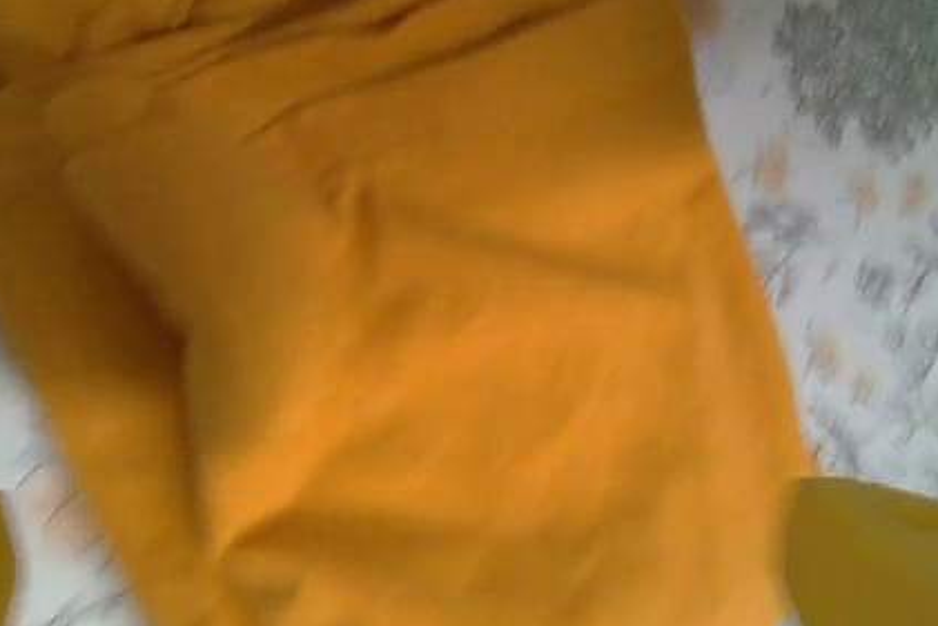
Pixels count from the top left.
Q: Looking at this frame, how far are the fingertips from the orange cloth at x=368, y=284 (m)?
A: 0.103 metres
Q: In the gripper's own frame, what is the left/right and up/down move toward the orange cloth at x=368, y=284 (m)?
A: left: 0.005 metres, down: 0.029 metres
